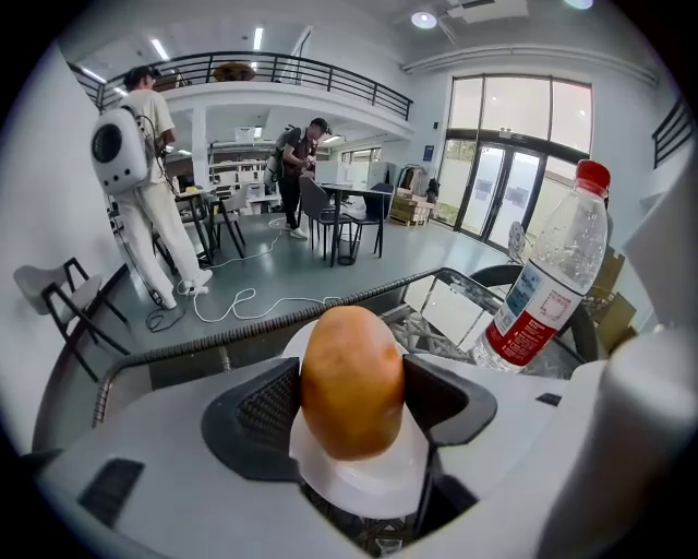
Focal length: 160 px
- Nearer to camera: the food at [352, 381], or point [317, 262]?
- The food at [352, 381]
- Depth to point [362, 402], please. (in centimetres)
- 9.0 centimetres
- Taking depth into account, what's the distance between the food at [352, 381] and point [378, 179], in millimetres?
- 5731 millimetres
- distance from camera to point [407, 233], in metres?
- 2.920 metres
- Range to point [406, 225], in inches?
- 135.1 inches
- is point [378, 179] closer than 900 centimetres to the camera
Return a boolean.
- True
